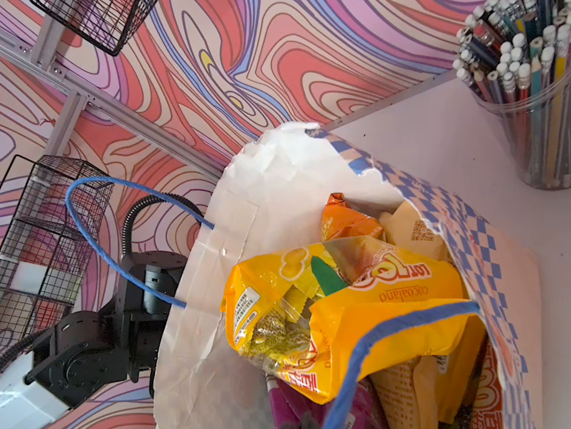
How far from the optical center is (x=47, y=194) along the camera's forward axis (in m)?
0.736

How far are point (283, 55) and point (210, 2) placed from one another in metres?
0.136

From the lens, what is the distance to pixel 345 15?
1.754ft

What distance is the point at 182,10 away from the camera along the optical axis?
60.4 centimetres

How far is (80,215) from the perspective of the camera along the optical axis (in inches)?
30.79

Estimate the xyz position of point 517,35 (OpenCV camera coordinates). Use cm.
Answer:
(16.9, -12.0, 25.8)

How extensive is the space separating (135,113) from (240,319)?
0.777 m

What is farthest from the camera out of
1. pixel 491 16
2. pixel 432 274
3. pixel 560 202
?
pixel 560 202

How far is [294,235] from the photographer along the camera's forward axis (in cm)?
39.9

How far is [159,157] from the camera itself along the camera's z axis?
0.937 metres

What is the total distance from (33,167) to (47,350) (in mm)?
492

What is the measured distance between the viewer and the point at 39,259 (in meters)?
0.711

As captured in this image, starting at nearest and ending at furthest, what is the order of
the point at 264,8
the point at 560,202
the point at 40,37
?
1. the point at 560,202
2. the point at 264,8
3. the point at 40,37

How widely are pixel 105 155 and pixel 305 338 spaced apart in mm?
781

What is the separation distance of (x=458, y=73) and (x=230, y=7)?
1.339 ft

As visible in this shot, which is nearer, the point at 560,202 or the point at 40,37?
the point at 560,202

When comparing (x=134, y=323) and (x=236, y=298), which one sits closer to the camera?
(x=236, y=298)

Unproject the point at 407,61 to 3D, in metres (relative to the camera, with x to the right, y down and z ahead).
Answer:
(0.196, -0.227, 0.570)

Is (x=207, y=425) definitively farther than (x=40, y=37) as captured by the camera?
No

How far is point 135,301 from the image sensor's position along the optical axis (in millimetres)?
373

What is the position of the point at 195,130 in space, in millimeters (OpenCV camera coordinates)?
(-225, -193, 895)

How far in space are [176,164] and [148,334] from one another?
64.6 cm

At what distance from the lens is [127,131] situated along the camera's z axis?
88.9 centimetres
